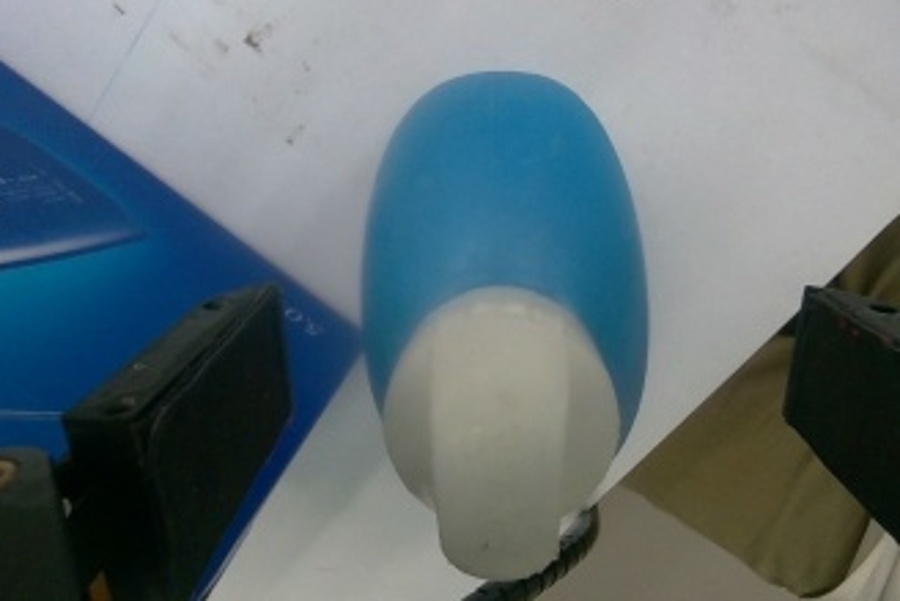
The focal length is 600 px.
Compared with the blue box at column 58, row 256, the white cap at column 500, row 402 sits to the right in the photo.
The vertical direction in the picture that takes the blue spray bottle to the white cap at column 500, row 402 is down.
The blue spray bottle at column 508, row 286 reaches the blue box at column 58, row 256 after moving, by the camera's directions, 5.2 inches left, 0.3 inches up and 3.7 inches forward.
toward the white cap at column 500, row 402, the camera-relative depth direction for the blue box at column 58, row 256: closer
